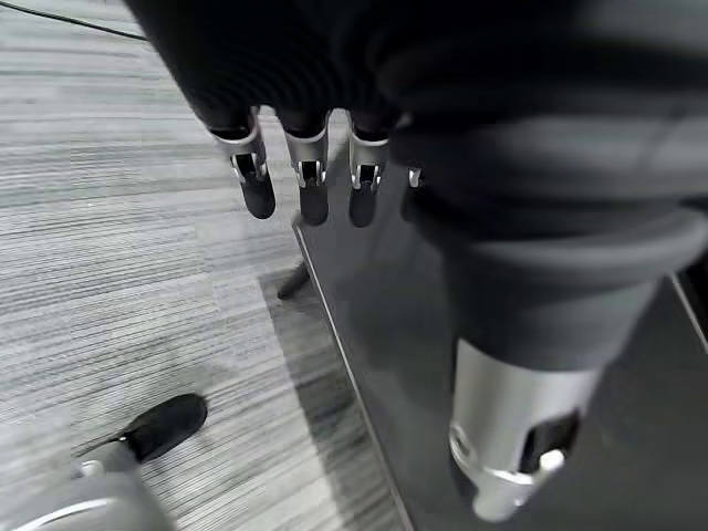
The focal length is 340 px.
1. How far is point (554, 315) to point (342, 496), in cm?
64 centimeters
2. Of point (568, 437) and point (126, 228), which is a longer way from the camera?
point (126, 228)
3. Point (316, 464) or point (554, 315): which one is nearer the camera?
point (554, 315)
4. Tell me the distance between the camera and point (32, 270). Measure in cm.
52 centimeters
